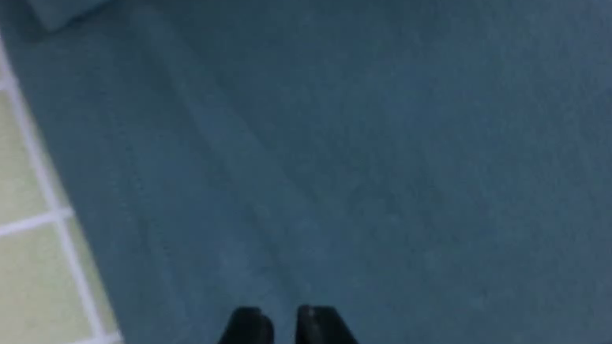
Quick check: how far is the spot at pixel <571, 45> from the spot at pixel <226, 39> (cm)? 8.2 cm
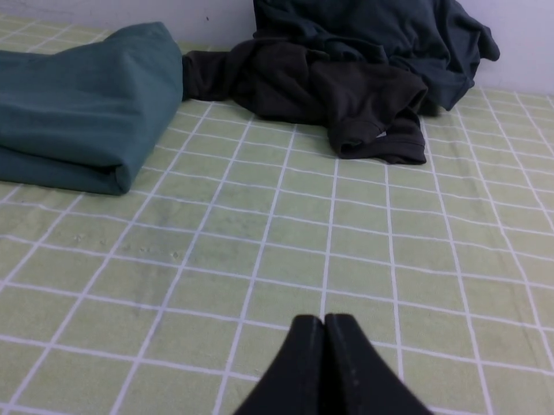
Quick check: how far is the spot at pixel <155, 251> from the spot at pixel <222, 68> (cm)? 30.0 cm
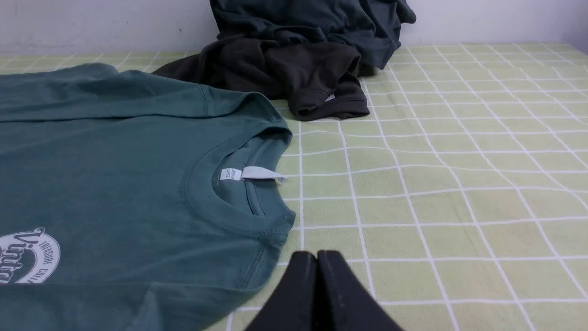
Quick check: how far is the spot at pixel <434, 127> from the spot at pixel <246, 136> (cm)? 21.9 cm
